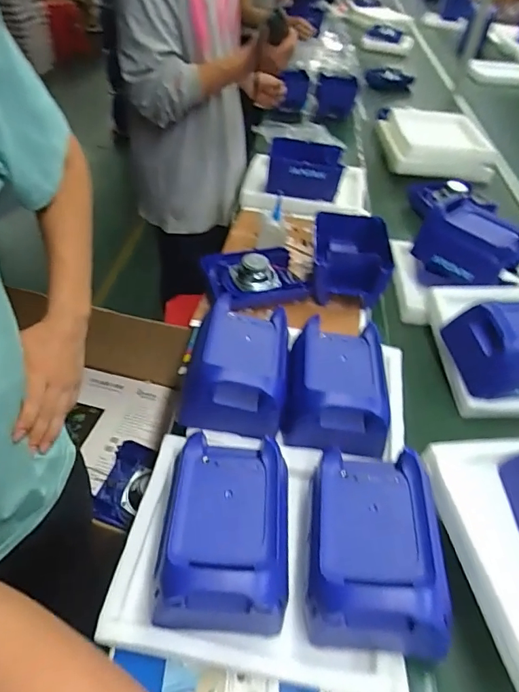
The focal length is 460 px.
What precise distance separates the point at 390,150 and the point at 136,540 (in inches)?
59.32

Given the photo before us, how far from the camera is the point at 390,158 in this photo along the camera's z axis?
1620 millimetres

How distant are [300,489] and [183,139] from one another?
93.6 cm

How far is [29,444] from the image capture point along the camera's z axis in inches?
22.54

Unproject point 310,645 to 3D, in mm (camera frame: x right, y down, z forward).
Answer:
(62, 360, 557)

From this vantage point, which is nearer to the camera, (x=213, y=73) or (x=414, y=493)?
(x=414, y=493)

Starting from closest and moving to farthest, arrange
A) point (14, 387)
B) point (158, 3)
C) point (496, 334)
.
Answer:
point (14, 387)
point (496, 334)
point (158, 3)

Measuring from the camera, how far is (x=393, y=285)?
3.281ft

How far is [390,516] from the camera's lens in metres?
0.576

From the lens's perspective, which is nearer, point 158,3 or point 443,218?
point 158,3

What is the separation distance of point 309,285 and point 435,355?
1.031 feet

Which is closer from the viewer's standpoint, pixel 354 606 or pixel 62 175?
pixel 354 606

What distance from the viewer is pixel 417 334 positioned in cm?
104.1

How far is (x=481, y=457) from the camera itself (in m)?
0.668

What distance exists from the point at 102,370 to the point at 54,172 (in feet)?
2.399

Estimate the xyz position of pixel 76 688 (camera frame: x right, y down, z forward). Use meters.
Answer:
(-0.115, 0.216, 0.292)

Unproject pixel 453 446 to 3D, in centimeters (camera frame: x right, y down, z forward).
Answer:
(27.7, 14.3, 66.0)

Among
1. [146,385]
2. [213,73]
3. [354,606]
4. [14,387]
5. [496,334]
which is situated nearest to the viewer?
[354,606]

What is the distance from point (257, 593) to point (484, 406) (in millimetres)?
569

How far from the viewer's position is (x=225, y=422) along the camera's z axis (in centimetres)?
74.6

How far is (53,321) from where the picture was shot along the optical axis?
1.979 feet

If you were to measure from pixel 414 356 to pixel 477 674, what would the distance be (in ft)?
1.937

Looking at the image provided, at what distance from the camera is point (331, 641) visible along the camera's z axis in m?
0.552
